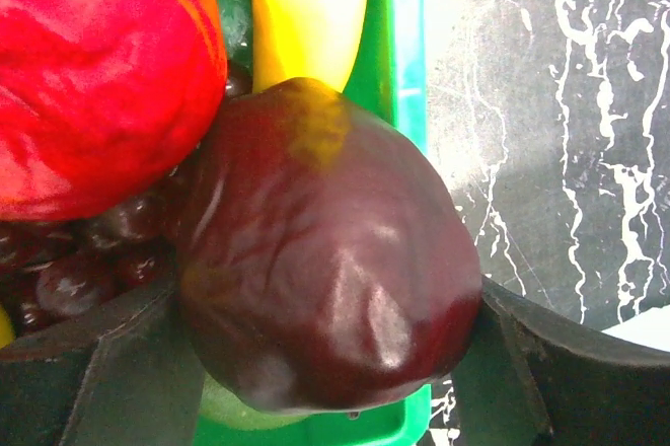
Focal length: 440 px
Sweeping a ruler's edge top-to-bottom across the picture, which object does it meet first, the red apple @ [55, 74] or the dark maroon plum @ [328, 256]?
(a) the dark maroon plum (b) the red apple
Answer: b
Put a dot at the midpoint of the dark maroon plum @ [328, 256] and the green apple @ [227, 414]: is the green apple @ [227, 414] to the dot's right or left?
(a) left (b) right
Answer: a
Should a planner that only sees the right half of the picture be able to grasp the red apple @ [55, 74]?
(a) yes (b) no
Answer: b
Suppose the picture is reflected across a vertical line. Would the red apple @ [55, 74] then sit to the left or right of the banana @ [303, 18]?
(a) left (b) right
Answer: b
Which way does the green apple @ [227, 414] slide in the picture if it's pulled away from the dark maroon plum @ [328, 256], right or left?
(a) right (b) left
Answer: b
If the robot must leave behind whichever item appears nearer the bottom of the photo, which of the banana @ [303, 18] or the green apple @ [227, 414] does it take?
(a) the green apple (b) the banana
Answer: b
